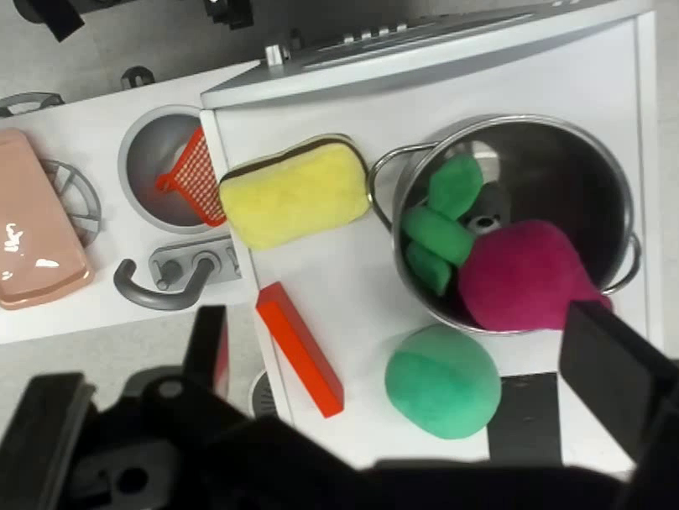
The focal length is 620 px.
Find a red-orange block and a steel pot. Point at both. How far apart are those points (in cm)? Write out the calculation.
Red-orange block: pixel (300, 349), depth ≈ 38.4 cm
Steel pot: pixel (565, 170), depth ≈ 32.9 cm
Gap across the image ≈ 17.4 cm
Depth gap = 38.4 - 32.9 = 5.5 cm
Total distance = sqrt(gap across the image^2 + depth gap^2) = sqrt(17.4^2 + 5.5^2) = 18.2 cm
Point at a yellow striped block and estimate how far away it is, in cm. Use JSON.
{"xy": [300, 194], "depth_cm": 33.2}
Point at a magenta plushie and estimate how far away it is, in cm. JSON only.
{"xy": [519, 273], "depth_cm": 30.7}
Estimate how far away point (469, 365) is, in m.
0.359
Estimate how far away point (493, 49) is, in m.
0.303
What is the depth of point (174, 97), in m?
0.754
